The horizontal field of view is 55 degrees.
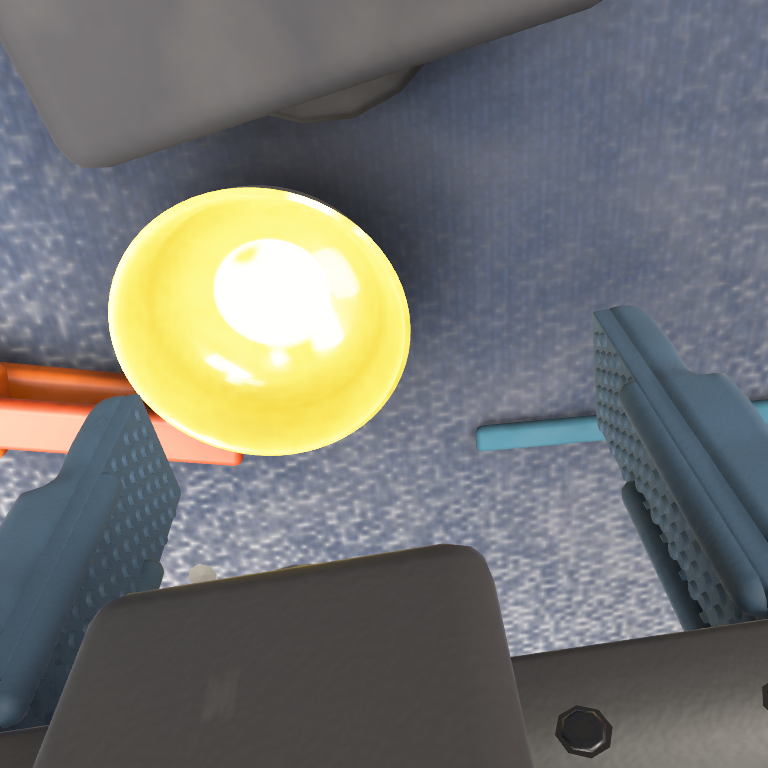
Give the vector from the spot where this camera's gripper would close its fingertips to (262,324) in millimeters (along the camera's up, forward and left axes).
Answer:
(23, 68, 35)

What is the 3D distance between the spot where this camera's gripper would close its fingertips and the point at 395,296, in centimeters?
4.4

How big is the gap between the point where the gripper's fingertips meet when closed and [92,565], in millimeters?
64

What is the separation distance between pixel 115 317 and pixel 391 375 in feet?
0.25

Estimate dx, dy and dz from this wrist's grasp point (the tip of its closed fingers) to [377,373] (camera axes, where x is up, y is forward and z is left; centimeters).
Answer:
(0.8, 5.3, 0.0)

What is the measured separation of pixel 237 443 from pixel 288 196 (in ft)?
0.25

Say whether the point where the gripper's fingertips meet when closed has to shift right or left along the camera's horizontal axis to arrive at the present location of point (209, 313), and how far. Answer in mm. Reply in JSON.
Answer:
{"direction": "left", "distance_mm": 51}

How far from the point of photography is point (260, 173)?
20.9 centimetres

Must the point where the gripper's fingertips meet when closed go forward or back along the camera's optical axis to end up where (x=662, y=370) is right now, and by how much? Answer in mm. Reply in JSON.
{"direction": "back", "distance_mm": 34}

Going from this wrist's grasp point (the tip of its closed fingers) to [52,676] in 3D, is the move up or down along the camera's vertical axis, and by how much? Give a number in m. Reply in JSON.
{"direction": "down", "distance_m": 0.037}

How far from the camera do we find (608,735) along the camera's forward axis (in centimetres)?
6.3

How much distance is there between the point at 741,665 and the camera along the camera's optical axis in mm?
66

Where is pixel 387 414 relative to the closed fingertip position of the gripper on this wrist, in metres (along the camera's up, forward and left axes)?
(-0.006, 0.095, -0.004)

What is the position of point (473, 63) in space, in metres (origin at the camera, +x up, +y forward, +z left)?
(0.086, 0.196, -0.024)

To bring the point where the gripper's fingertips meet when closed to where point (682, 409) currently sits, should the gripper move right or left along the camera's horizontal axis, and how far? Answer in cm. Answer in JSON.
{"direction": "right", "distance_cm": 4.9}

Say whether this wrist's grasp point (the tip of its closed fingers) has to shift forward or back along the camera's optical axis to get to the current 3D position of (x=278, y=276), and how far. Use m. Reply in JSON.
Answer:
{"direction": "forward", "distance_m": 0.060}

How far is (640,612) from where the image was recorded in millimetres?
309

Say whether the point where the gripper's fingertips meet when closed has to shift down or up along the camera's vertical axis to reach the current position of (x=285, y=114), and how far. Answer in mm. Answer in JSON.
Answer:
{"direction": "up", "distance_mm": 71}

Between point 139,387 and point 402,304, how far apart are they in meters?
0.08

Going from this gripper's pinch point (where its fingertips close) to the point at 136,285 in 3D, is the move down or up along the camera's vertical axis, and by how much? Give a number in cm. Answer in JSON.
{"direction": "up", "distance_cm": 3.1}
